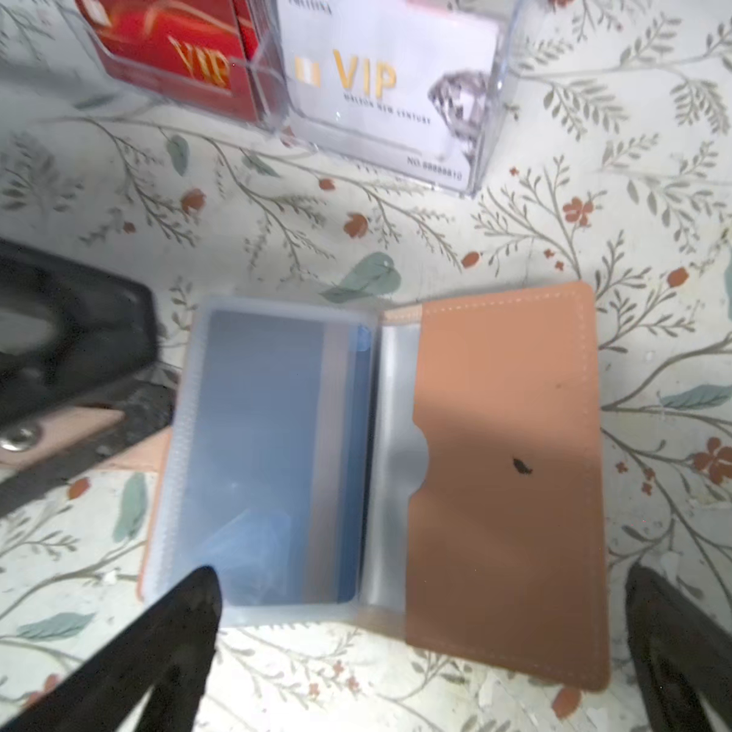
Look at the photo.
> Suppose the picture is rotated 360 degrees. Which side of the gripper would the blue card at x=267, y=443 then be on, right or left?
left
> If the camera had to face the open card holder at x=499, y=483 squarely, which way would it rotate, right or left?
right
